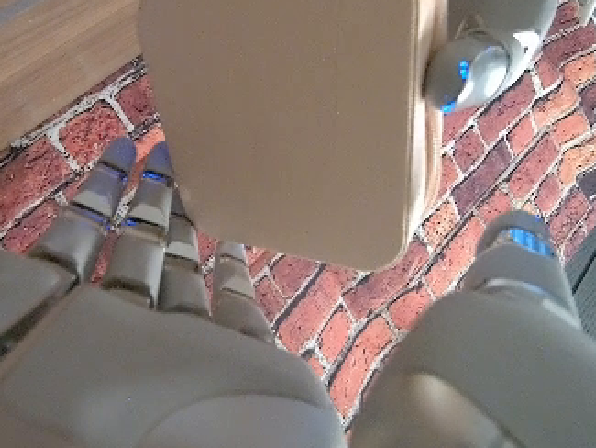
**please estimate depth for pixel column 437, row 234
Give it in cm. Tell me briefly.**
The z-distance from the camera to pixel column 437, row 234 is 82.4 cm.

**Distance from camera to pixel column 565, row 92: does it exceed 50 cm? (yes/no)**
Yes.

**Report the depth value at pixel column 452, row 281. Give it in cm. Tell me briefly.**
The distance from the camera to pixel column 452, row 281 is 84.2 cm.

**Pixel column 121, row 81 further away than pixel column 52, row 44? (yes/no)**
Yes.

